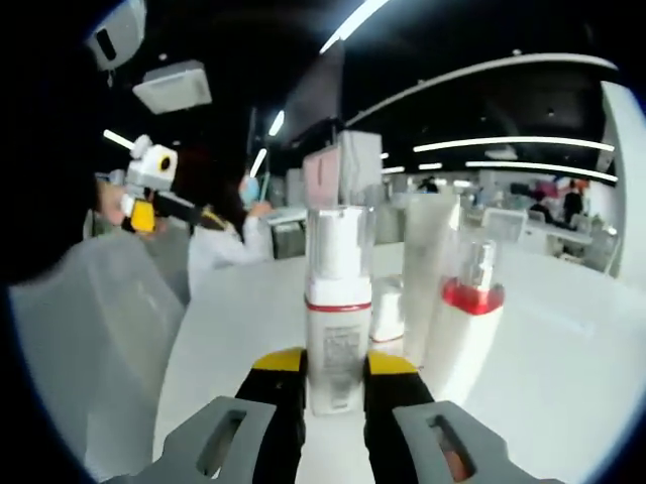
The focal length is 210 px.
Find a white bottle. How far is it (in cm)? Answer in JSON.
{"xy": [339, 232], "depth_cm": 8.0}
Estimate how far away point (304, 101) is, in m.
0.720
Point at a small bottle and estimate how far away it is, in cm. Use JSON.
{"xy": [462, 330], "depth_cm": 11.0}
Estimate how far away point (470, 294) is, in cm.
10.9
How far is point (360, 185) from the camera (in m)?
4.347
